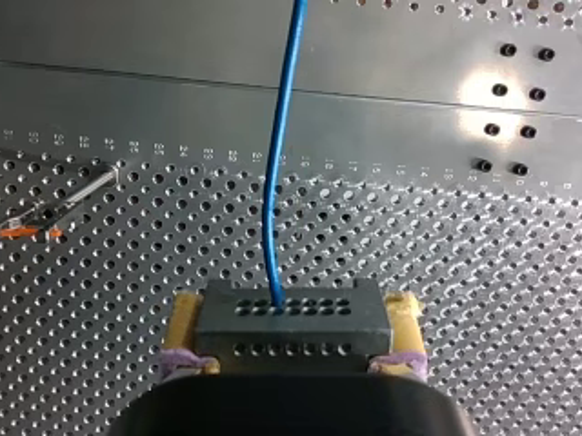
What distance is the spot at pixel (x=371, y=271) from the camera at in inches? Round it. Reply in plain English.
The camera is 19 inches from the spot at pixel (x=371, y=271).
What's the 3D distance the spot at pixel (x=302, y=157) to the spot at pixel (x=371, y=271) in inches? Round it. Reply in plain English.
Best guess: 5 inches.
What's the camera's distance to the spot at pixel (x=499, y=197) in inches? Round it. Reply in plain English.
The camera is 18 inches from the spot at pixel (x=499, y=197).
